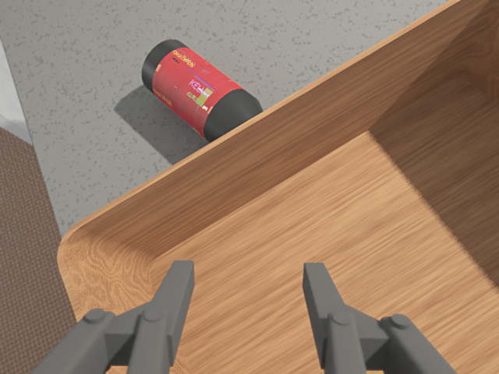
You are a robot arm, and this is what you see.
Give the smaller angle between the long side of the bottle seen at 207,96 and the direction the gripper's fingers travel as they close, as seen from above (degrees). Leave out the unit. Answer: 43
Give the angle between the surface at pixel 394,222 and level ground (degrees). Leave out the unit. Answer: 0
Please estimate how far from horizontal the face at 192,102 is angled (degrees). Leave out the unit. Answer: 34
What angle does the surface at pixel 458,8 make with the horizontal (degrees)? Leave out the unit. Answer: 90
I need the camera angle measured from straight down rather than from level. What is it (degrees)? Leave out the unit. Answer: 21
